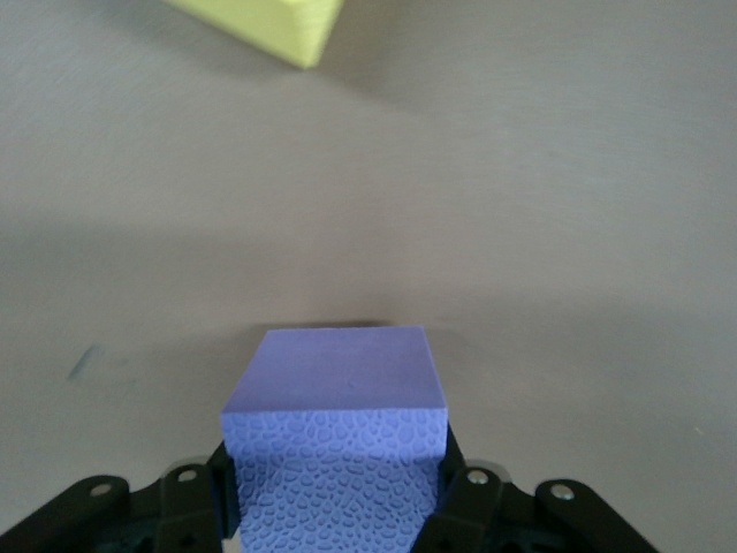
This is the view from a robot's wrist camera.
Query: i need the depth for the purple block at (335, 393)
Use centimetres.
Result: ~13.0 cm
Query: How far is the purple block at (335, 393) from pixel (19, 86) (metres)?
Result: ~0.164 m
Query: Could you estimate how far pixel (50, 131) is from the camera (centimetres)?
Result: ~16.9 cm
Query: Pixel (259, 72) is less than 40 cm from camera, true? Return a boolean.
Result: true
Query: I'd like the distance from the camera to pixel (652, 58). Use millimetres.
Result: ~179 mm
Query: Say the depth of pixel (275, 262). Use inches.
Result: ~7.3 in
